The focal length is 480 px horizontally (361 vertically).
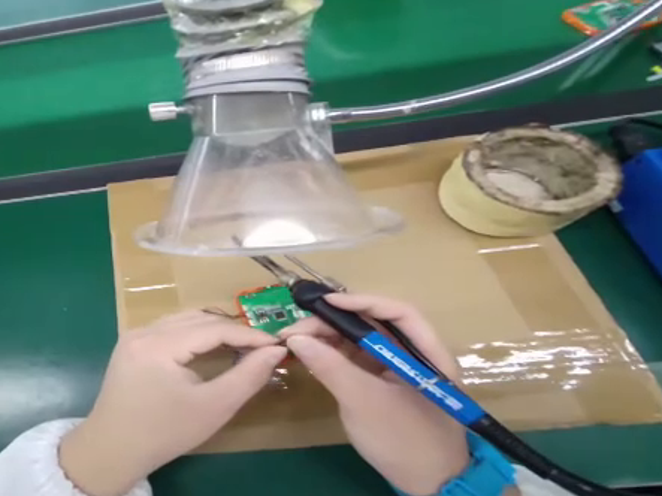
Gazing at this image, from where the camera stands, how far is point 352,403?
282mm

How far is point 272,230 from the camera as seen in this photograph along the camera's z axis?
306 millimetres

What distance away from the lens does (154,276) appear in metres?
0.39

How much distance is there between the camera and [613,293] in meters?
0.49

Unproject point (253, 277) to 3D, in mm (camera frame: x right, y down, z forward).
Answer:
(-65, 33, 405)

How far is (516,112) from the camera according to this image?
1.22 meters

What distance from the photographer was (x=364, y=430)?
0.29 meters

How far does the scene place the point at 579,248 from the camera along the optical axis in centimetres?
49.8

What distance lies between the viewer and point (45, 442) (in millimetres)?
255

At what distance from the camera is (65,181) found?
417 mm
